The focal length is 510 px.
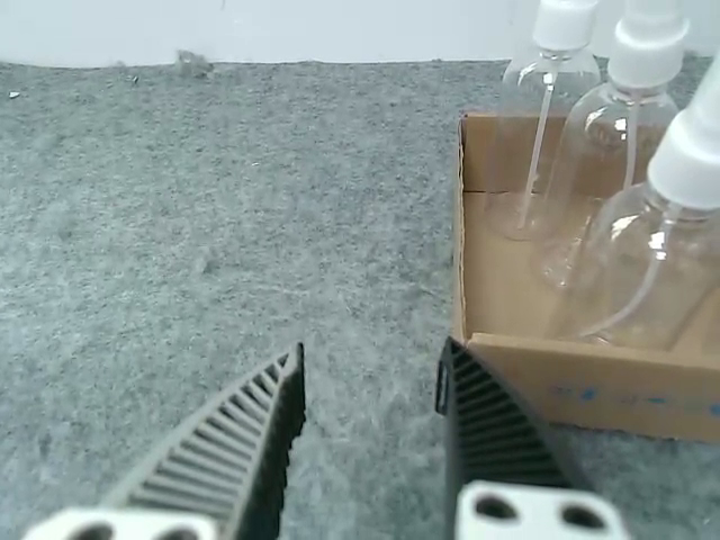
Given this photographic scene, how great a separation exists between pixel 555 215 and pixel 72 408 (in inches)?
11.54

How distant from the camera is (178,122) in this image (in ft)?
1.43

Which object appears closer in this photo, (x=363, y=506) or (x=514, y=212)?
(x=363, y=506)

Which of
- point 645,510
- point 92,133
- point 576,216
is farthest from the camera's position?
point 92,133

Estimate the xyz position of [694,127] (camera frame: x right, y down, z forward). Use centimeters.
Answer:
(9.8, -4.3, 14.8)

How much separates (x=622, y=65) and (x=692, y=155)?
0.08 meters

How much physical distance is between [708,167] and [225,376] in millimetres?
227

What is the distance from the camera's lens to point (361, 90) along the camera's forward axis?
45.1 centimetres

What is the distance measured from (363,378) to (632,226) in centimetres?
14.4

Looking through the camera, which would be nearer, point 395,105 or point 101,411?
point 101,411

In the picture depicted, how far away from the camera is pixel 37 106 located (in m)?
0.46

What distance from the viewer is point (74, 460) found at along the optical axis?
247 mm

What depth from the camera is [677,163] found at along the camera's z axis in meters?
0.15

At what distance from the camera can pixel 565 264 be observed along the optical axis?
30.6 centimetres

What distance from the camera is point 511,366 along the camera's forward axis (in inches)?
8.45

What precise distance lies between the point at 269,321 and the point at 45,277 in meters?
0.15

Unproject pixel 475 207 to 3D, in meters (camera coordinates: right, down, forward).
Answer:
(0.080, -0.046, 0.342)

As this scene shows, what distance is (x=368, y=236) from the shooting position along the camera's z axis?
0.33 metres

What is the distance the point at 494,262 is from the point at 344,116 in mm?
195

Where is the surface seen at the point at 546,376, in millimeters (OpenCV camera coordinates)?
(80, 43, 216)

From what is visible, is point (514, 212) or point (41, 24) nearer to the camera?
point (514, 212)

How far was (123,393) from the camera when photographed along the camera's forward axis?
0.27 m

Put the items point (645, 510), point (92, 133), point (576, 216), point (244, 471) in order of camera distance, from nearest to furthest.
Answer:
point (244, 471) → point (645, 510) → point (576, 216) → point (92, 133)
